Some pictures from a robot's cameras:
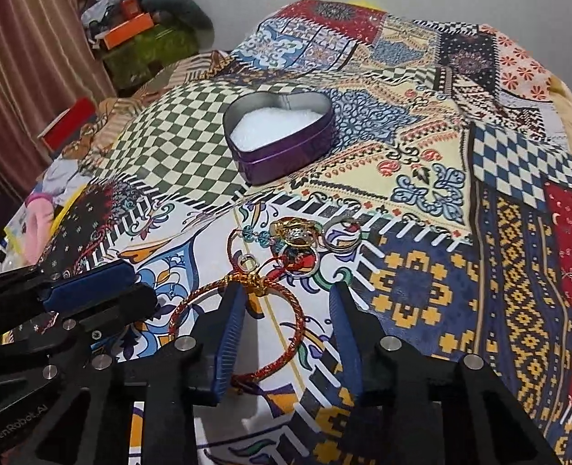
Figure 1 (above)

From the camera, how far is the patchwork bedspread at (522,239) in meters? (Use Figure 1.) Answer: ~0.151 m
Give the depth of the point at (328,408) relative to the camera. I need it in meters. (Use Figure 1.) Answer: ~0.089 m
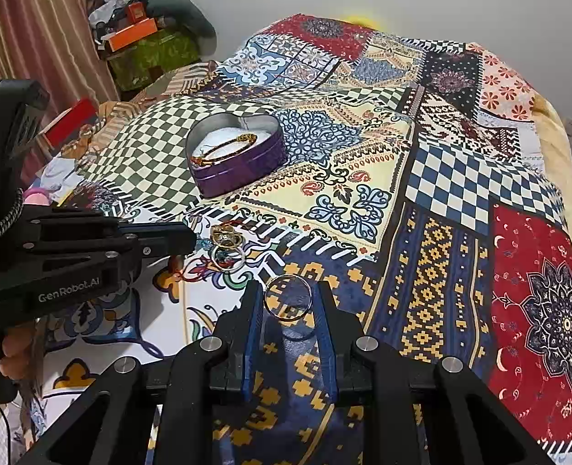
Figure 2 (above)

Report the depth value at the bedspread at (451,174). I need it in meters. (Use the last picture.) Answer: ~0.224 m
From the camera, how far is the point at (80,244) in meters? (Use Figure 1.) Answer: ~0.206 m
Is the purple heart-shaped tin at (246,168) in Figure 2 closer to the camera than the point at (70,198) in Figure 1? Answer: yep
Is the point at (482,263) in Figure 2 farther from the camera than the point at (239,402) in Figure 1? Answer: yep
